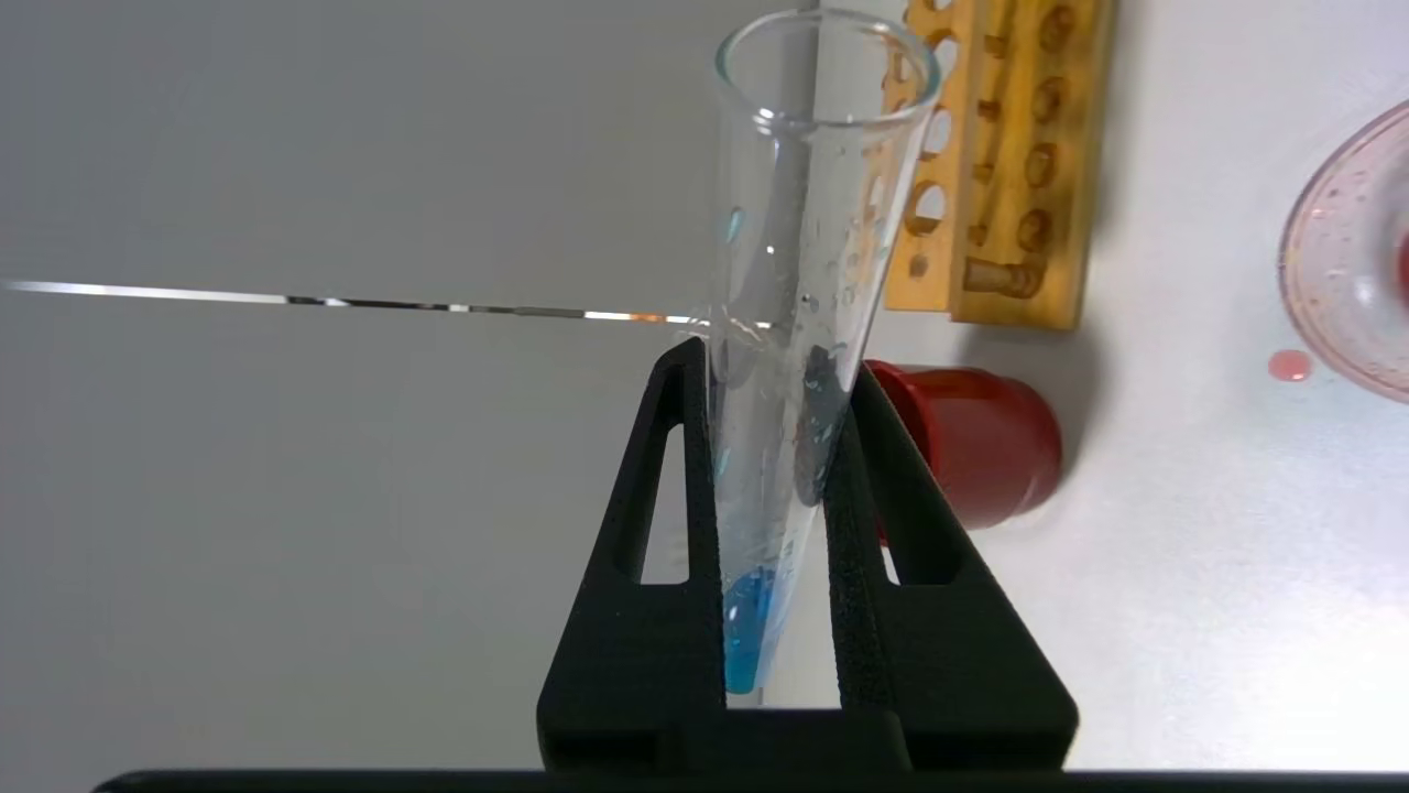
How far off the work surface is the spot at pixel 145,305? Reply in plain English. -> It's 378 mm up.
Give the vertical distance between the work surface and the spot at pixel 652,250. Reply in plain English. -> It's 108 mm up.
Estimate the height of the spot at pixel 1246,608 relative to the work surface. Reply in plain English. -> It's 0 mm up.
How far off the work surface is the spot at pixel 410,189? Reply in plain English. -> It's 256 mm up.
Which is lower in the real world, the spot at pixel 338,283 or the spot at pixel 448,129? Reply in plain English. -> The spot at pixel 448,129 is lower.
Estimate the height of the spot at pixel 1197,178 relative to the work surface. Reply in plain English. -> Its height is 0 mm.
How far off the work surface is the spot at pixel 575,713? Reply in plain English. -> Its height is 285 mm.
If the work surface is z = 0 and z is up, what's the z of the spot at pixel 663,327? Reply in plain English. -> It's 97 mm up.
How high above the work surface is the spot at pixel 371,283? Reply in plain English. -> Its height is 275 mm.
